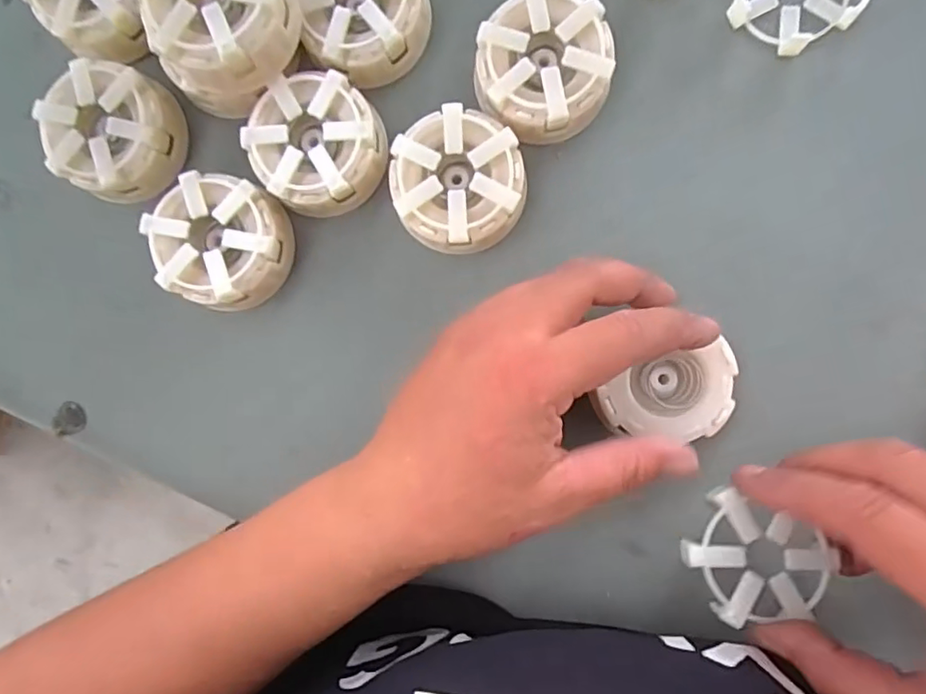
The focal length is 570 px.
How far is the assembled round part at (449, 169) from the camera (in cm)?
26.3
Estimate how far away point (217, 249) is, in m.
0.255
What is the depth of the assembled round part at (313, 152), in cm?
26.7
